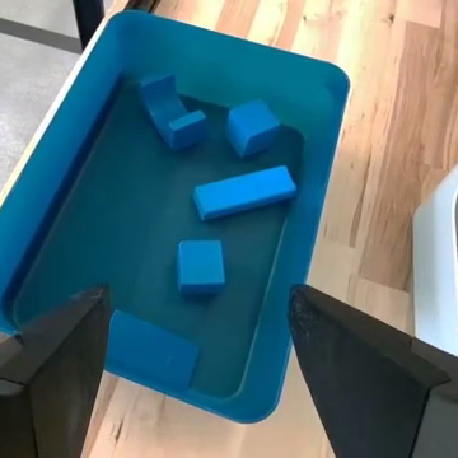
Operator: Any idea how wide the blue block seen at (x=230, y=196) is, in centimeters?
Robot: 2.6 cm.
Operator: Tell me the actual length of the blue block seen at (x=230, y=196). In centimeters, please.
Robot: 7.7 cm.
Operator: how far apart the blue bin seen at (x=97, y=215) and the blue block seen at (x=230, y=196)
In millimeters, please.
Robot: 103 mm.
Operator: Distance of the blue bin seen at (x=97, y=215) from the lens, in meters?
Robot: 0.319 m.
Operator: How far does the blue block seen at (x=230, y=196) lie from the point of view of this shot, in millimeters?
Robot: 310 mm.
